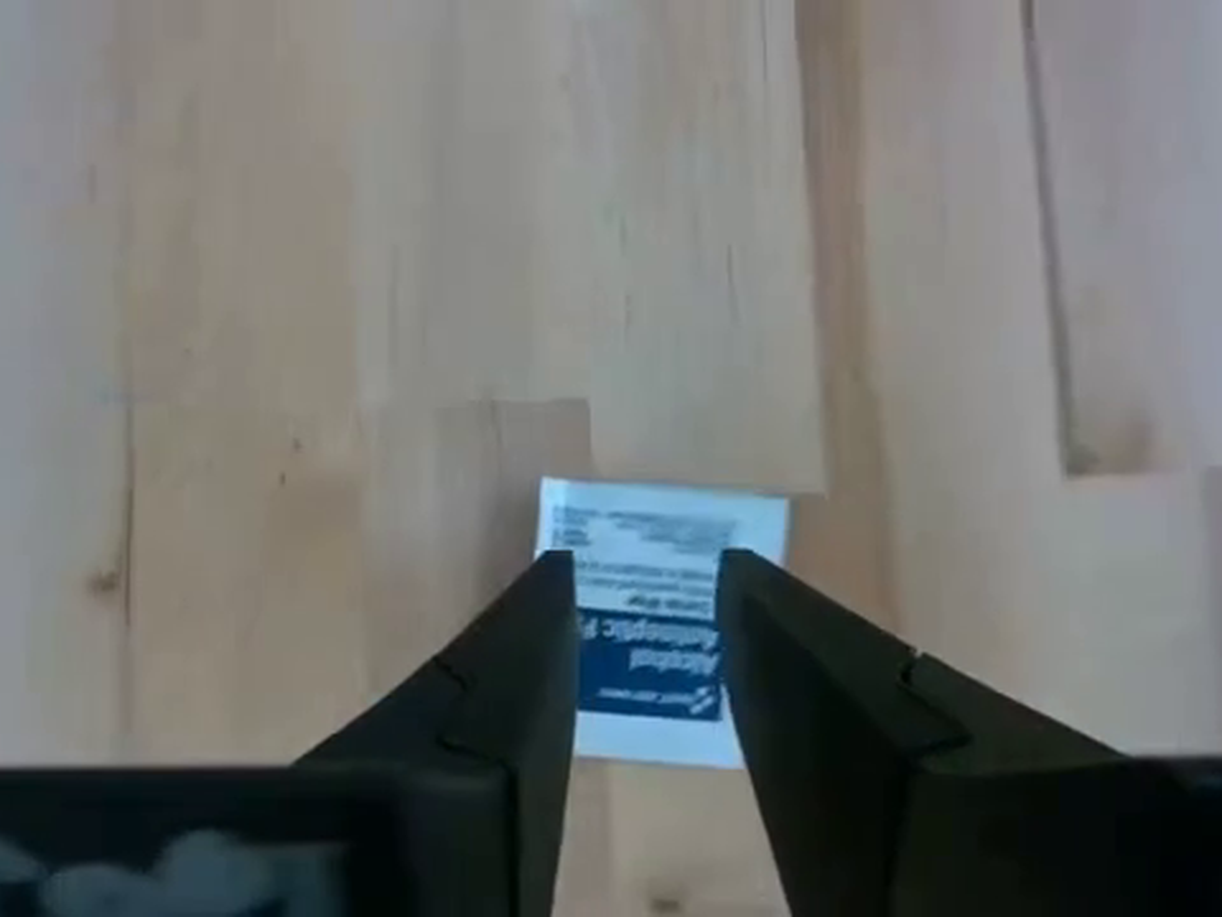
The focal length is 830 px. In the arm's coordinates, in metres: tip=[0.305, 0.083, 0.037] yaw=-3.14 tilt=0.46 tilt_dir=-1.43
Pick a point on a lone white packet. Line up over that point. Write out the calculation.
Lone white packet: pixel (663, 620)
Spot straight below the gripper: (660, 581)
Offset right in the picture ≈ 0.000 m
Offset up in the picture ≈ -0.008 m
Picture right, in the arm's axes = (cos(yaw), sin(yaw)) = (cos(-3.14), sin(-3.14)) = (-1.000, -0.002)
Picture up, in the arm's axes = (-sin(yaw), cos(yaw)) = (0.002, -1.000)
Move = offset right × picture right + offset up × picture up = 0.000 × (-1.000, -0.002) + (-0.008) × (0.002, -1.000) = (0.000, 0.008) m
Goal = tip + move = (0.305, 0.083) + (0.000, 0.008) = (0.305, 0.091) m
Distance to move = √(0.000² + 0.008²) = 0.008 m
Already lined up (within 0.02 m)? 0.008 < 0.02, so yes
